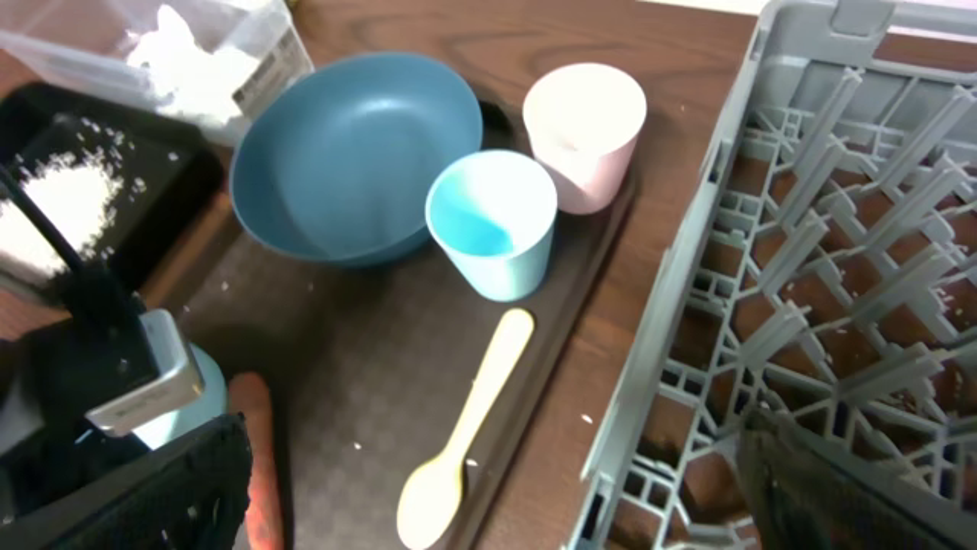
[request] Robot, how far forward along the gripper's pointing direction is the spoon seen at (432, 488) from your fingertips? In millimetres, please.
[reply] About 144 millimetres along the axis.
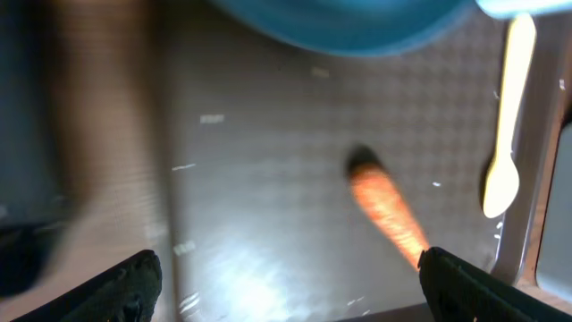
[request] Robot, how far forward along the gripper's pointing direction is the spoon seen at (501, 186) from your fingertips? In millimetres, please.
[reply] About 141 millimetres along the axis.
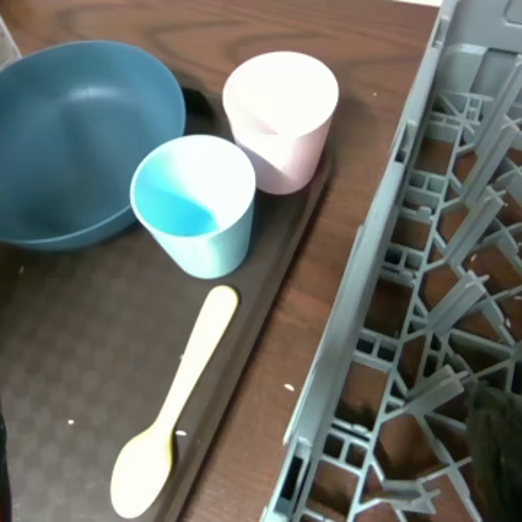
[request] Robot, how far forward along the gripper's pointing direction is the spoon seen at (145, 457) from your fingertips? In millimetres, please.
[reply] About 144 millimetres along the axis.
